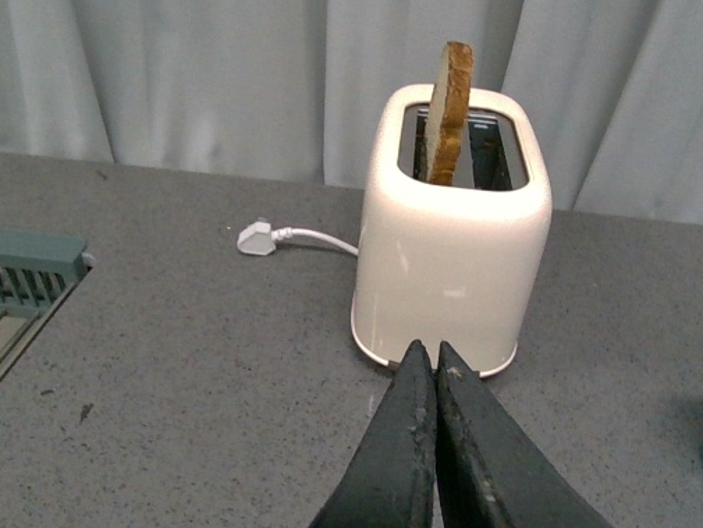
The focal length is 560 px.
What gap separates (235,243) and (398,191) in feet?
0.896

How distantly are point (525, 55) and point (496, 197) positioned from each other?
0.279 m

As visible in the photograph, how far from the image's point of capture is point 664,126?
1.914 ft

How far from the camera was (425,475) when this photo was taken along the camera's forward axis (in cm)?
6.8

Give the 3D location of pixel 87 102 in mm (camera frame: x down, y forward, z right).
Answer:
(-194, 674, -318)

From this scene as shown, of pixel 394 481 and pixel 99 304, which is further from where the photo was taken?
pixel 99 304

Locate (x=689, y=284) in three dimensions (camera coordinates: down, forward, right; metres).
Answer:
(0.022, 0.564, 0.353)

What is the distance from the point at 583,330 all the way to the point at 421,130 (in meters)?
0.234

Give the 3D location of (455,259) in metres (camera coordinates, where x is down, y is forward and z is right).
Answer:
(-0.003, 0.366, 0.069)

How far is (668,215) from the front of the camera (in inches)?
25.87

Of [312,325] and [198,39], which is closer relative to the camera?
[312,325]

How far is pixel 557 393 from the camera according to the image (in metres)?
0.440

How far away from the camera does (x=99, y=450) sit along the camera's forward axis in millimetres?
386

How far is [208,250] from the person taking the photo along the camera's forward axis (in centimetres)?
57.7

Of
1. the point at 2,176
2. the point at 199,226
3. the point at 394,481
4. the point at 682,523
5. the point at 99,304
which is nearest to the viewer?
the point at 394,481

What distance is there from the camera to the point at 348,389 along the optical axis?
1.428 ft

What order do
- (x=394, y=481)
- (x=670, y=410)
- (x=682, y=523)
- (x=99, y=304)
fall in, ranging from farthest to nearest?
1. (x=99, y=304)
2. (x=670, y=410)
3. (x=682, y=523)
4. (x=394, y=481)

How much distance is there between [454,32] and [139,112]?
388 millimetres

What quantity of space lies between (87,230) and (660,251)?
63.1cm

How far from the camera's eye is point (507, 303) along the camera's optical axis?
0.392 m

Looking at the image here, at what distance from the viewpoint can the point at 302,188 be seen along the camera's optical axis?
2.250ft

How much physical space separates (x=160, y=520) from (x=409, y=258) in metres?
0.228

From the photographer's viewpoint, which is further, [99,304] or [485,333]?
[99,304]
